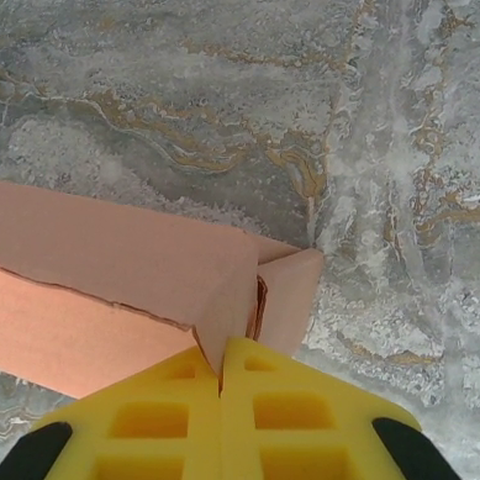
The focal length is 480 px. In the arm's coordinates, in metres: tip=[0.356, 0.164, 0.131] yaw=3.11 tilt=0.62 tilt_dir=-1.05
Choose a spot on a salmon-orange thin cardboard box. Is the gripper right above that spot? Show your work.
Salmon-orange thin cardboard box: at (69, 293)
Spot straight below the gripper: (314, 290)
Offset right in the picture ≈ -0.031 m
Offset up in the picture ≈ 0.014 m
Picture right, in the arm's axes = (cos(yaw), sin(yaw)) = (cos(3.11), sin(3.11)) = (-1.000, 0.032)
Picture up, in the arm's axes = (-sin(yaw), cos(yaw)) = (-0.032, -1.000)
Move = offset right × picture right + offset up × picture up = -0.031 × (-1.000, 0.032) + 0.014 × (-0.032, -1.000) = (0.031, -0.015) m
New position = tip + move = (0.356, 0.164) + (0.031, -0.015) = (0.387, 0.149) m
Distance to move = √(0.031² + (-0.015)²) = 0.034 m
Lined up (within 0.02 m)? 0.034 ≥ 0.02, so no
